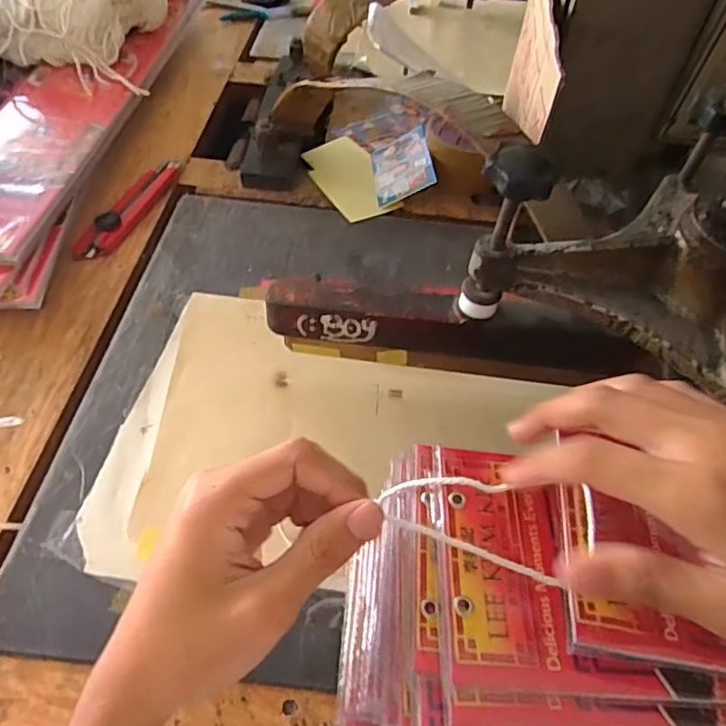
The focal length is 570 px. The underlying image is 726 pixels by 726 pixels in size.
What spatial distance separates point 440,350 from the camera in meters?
0.37

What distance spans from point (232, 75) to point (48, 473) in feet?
1.76

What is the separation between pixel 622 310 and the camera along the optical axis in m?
0.30

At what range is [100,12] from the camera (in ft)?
1.85

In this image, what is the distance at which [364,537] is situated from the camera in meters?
0.23

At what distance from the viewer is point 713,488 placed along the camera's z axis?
0.650ft

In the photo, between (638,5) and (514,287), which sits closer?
(514,287)

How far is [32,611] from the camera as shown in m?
0.31

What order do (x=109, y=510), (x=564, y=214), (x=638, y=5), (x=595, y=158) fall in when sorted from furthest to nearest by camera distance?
1. (x=595, y=158)
2. (x=638, y=5)
3. (x=564, y=214)
4. (x=109, y=510)

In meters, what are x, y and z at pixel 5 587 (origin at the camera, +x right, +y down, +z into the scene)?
(-0.198, 0.125, 0.318)

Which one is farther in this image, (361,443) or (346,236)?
(346,236)

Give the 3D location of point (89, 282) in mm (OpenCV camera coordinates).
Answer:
(-225, -66, 471)

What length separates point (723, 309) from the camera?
284mm

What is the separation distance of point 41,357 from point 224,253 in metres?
0.17

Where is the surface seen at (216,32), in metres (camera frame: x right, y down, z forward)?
(-0.194, -0.439, 0.760)

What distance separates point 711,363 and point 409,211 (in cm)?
33.4

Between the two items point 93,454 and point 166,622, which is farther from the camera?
point 93,454

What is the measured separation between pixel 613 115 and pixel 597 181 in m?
0.06

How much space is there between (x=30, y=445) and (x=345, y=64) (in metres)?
0.59

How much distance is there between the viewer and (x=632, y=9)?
45.9 centimetres

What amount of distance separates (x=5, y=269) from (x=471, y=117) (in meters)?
0.34

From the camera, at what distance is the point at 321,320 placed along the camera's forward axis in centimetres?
35.1

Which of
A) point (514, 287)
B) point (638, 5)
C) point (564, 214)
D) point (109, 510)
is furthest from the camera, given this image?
point (638, 5)
